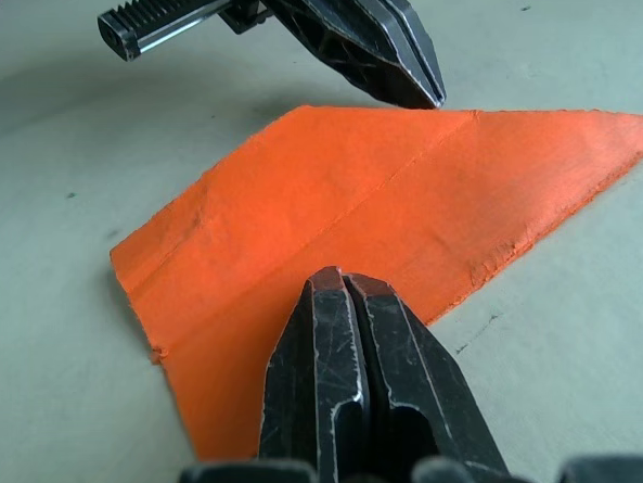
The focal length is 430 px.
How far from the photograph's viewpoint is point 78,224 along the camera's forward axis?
0.153 metres

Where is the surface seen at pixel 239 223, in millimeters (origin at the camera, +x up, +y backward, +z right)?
(5, -125, -24)

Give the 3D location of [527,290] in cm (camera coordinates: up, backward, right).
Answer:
(-1.2, -10.2, 4.9)

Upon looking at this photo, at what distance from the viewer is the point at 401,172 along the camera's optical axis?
12.1 cm

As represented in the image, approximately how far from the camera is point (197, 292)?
0.116m

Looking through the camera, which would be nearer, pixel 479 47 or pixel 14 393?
pixel 14 393

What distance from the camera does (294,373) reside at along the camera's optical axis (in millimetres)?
66

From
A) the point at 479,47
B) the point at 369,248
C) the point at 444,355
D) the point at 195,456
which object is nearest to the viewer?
the point at 444,355

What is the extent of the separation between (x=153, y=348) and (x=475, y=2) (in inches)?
7.10

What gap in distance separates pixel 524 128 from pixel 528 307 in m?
0.051

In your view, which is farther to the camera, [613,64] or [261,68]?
[261,68]

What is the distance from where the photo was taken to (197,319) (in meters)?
0.113

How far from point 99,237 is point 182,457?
85 mm

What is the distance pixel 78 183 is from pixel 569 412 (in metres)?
0.178

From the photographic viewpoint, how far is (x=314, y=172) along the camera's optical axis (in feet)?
0.418

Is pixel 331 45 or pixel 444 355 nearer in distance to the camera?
pixel 444 355

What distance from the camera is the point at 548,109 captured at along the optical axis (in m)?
0.133

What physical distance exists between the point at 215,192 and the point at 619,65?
0.136 meters

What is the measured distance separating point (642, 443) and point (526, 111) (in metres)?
0.086

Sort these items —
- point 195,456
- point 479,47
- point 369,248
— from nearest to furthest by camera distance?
point 195,456, point 369,248, point 479,47

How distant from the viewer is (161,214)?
0.128m

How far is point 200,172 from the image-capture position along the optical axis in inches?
6.21

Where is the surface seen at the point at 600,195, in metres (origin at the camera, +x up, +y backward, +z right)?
(0.012, -0.113, 0.074)
